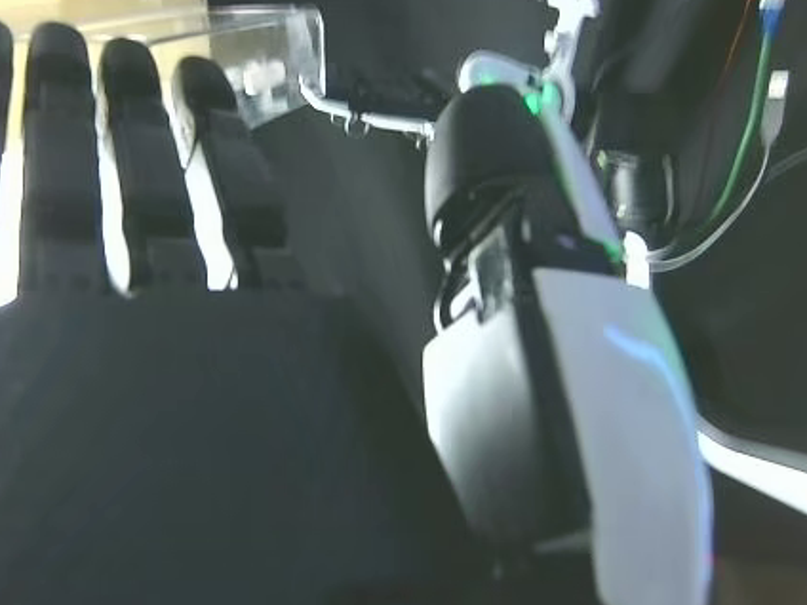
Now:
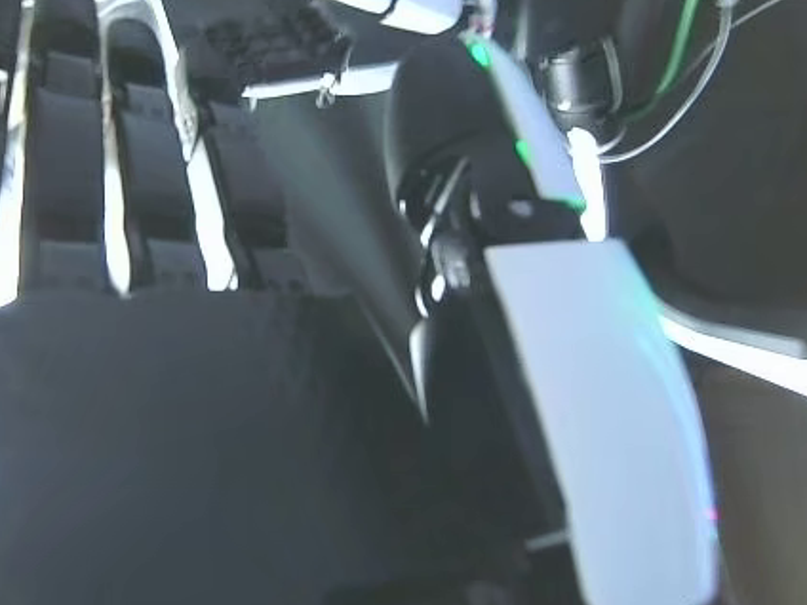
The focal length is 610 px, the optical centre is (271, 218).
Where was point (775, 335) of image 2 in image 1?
[797, 452]
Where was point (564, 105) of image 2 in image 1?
[621, 208]
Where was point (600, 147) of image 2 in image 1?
[650, 251]
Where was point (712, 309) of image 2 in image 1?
[745, 429]
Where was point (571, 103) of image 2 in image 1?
[628, 207]
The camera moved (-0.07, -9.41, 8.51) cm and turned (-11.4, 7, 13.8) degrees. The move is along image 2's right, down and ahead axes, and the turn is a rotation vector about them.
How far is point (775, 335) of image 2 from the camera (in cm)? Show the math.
In image 1: (797, 452)
Lens distortion: too large to triangulate
Depth ≈ 43.1 cm
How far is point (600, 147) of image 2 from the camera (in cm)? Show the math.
In image 1: (650, 251)
Lens distortion: too large to triangulate
Depth ≈ 48.0 cm
